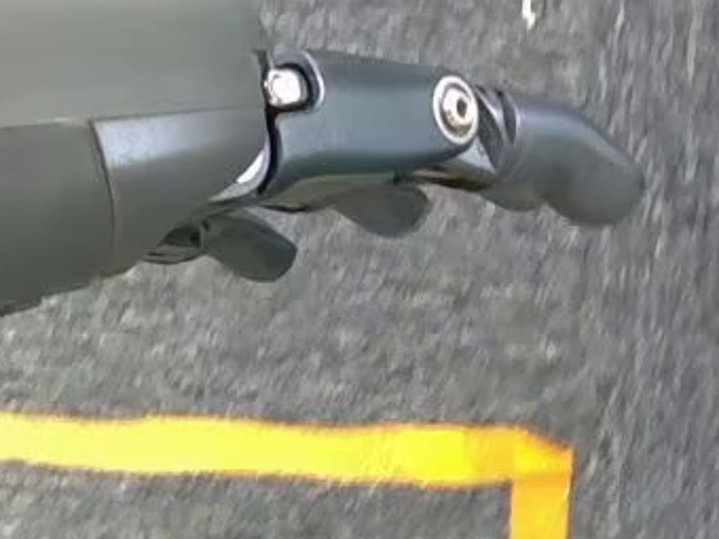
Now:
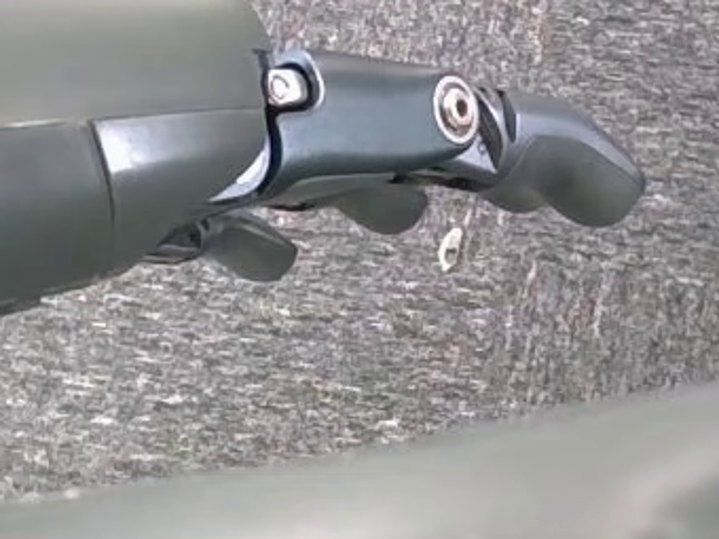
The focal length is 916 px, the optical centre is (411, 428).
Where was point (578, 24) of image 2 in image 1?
out of view
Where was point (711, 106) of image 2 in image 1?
out of view
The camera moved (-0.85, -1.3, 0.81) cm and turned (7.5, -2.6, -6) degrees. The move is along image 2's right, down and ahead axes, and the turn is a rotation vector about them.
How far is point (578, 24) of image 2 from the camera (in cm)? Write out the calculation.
Same point in image 1: out of view, so can't triangulate
Depth by eye ~ 46.3 cm
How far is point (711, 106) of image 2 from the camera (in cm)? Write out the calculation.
Same point in image 1: out of view, so can't triangulate
Depth by eye ~ 45.3 cm
